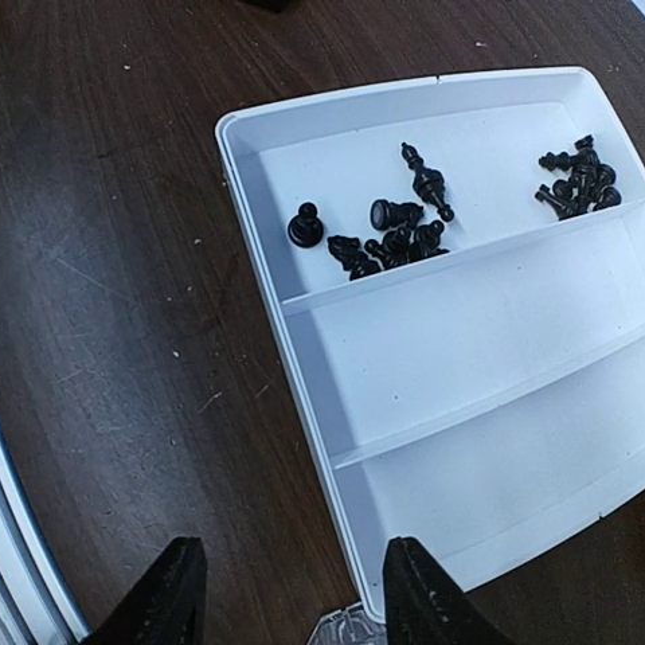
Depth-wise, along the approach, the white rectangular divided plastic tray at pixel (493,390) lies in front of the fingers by 14.0 cm.
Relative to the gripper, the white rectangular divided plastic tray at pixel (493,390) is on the right.
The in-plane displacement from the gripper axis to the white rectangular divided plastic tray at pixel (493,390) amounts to 11.4 cm to the right and 4.5 cm down.
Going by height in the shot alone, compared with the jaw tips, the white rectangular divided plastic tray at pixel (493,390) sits higher.
